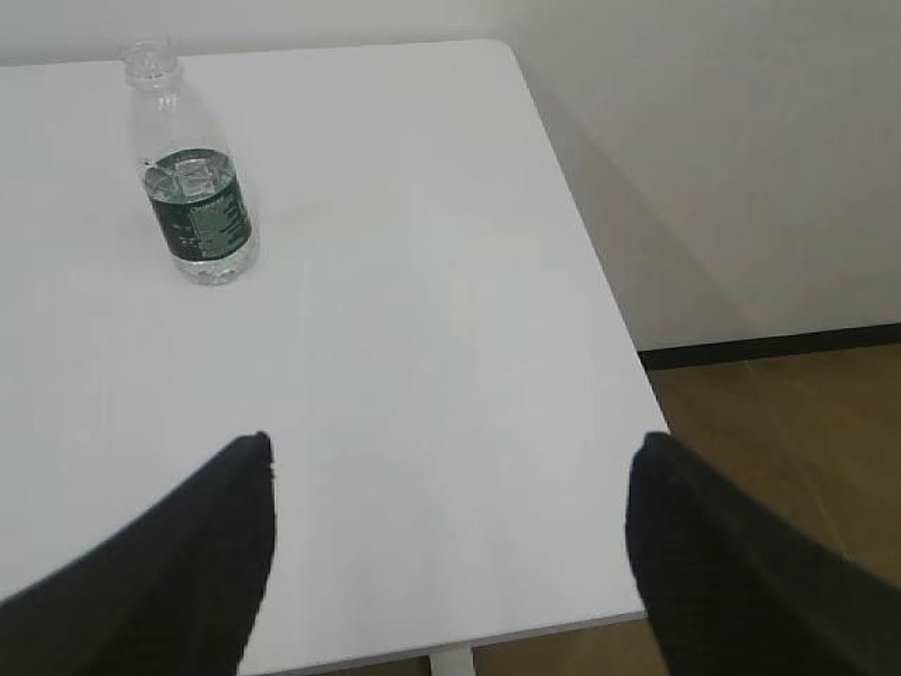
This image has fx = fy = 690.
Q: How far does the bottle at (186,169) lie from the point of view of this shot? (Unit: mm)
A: About 442 millimeters.
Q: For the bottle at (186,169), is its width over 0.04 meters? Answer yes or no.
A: yes
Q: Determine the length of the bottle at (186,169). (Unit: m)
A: It's about 0.173 meters long.
